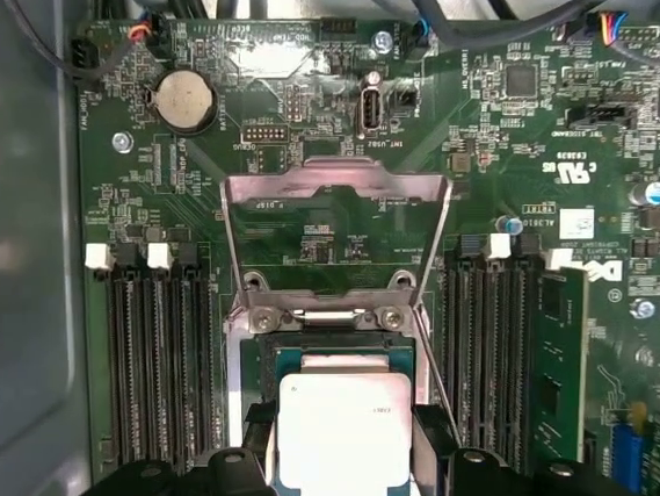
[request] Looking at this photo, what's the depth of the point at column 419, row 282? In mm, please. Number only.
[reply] 174
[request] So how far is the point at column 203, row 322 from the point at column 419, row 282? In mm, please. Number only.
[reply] 82
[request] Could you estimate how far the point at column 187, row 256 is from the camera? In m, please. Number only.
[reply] 0.153
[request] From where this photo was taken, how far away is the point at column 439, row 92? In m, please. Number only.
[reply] 0.171
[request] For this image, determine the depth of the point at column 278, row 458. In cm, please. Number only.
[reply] 14.4
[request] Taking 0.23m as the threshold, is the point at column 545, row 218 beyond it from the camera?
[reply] Nope.
